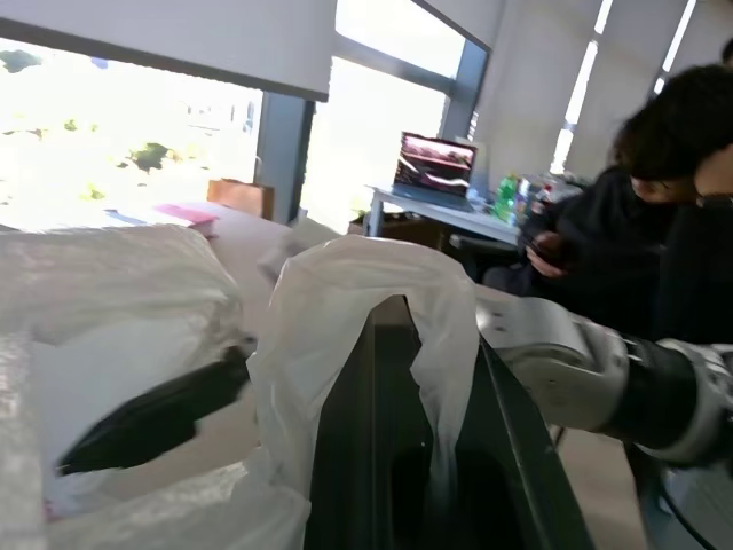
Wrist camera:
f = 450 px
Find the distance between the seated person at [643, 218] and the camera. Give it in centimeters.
95 cm
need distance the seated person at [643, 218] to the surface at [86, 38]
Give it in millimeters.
1064 mm
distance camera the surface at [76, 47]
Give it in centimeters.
65 cm
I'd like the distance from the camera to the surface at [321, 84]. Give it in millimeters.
1114 mm
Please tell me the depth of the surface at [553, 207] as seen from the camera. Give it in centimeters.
116 cm
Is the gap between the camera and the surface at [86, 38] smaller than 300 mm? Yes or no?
no
